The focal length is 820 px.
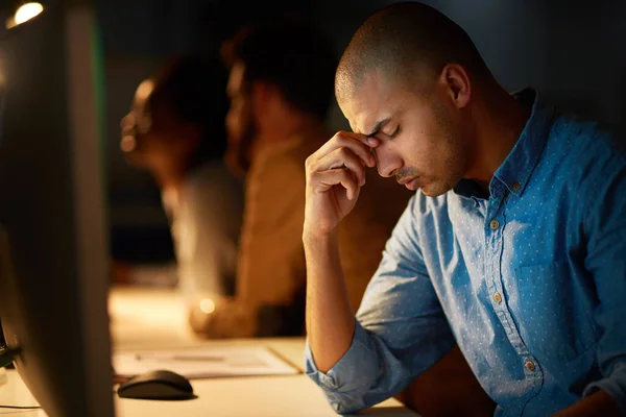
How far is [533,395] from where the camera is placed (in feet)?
4.12

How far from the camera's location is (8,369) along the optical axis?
121cm

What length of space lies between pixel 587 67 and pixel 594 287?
4.92 feet

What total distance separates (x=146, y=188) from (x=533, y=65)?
3.04 metres

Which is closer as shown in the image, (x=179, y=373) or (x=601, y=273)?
(x=601, y=273)

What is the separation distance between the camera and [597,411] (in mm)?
1009

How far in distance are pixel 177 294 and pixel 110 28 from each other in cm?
194

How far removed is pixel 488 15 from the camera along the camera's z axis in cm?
218

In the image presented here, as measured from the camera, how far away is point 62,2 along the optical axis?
0.77 meters

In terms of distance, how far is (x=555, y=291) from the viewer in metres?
1.17

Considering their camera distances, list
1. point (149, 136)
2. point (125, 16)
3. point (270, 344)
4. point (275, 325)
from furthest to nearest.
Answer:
point (125, 16)
point (149, 136)
point (275, 325)
point (270, 344)

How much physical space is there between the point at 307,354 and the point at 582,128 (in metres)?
0.59

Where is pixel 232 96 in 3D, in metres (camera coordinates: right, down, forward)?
(-0.28, -0.38, 2.80)

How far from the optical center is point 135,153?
11.1ft

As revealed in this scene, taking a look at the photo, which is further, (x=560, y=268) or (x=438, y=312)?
(x=438, y=312)

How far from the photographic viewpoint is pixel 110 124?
16.0 feet

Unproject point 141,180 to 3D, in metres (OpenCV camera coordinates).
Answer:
(-1.05, -0.17, 5.02)

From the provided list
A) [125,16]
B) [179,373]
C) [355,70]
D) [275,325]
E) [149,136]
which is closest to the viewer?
[355,70]

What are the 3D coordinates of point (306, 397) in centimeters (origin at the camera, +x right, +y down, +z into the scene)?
(-1, 33, 143)

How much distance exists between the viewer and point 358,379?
52.8 inches

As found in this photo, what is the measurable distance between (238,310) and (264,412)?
3.57 ft

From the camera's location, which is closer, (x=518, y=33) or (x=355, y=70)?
(x=355, y=70)

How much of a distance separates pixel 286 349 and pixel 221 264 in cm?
118
